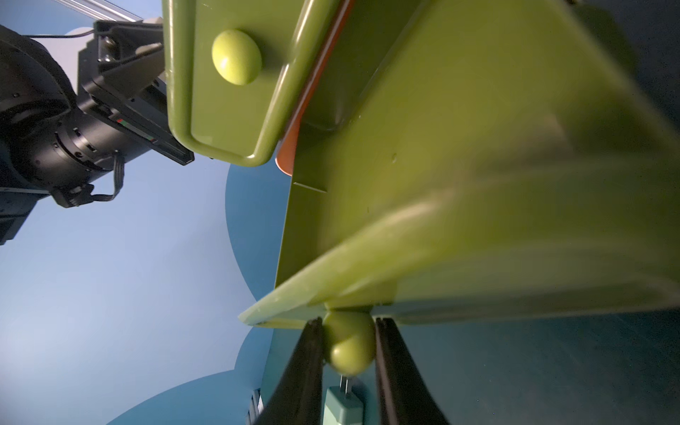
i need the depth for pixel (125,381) 53.4 centimeters
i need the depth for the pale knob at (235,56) 10.8 centimeters
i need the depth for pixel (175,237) 55.8 centimeters
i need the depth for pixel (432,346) 18.8 centimeters
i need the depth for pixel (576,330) 12.0 centimeters
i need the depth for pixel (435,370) 18.0 centimeters
